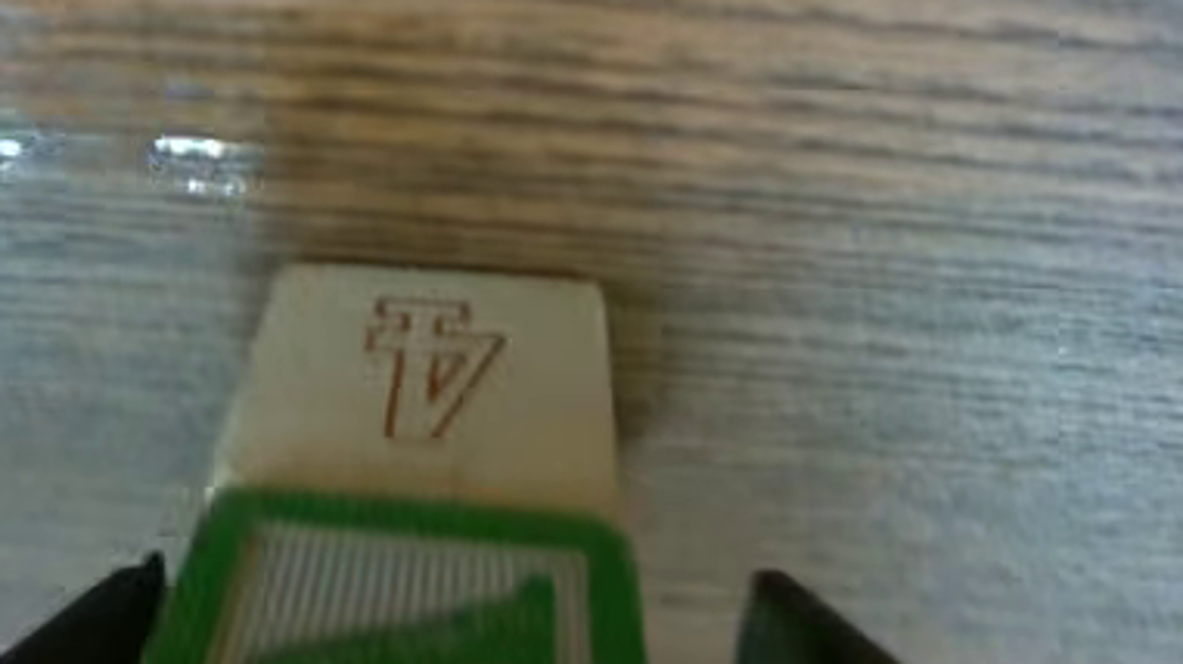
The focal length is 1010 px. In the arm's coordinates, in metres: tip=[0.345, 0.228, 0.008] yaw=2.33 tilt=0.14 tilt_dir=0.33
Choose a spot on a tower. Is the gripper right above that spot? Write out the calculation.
Tower: at (423, 392)
Spot straight below the gripper: (463, 469)
Gap right in the image ≈ -0.002 m
Gap up in the image ≈ 0.027 m
Image right, in the arm's axes = (cos(yaw), sin(yaw)) = (cos(2.33), sin(2.33)) = (-0.688, 0.725)
Image up, in the arm's axes = (-sin(yaw), cos(yaw)) = (-0.725, -0.688)
Move = gap right * image right + gap up * image up = -0.002 * (-0.688, 0.725) + 0.027 * (-0.725, -0.688) = (-0.018, -0.020) m
New position = tip + move = (0.345, 0.228) + (-0.018, -0.020) = (0.327, 0.208) m
Length of the move = sqrt((-0.018)^2 + (-0.020)^2) = 0.027 m
Lined up (within 0.02 m)? 0.027 >= 0.02, so no
